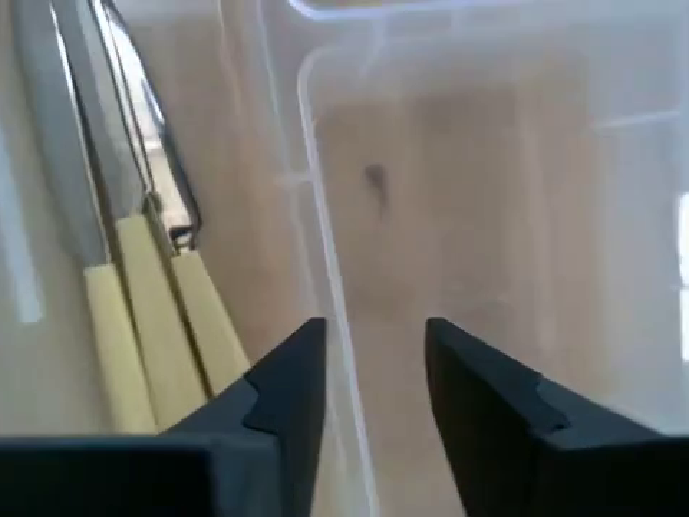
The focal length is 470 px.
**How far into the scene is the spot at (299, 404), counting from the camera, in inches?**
approx. 2.7 in

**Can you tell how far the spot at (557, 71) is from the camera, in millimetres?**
approx. 177 mm

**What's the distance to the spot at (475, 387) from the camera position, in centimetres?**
approx. 7.8 cm

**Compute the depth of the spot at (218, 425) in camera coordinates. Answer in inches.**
approx. 2.3 in

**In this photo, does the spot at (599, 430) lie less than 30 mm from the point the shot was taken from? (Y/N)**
N

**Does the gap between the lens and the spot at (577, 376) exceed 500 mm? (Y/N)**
N

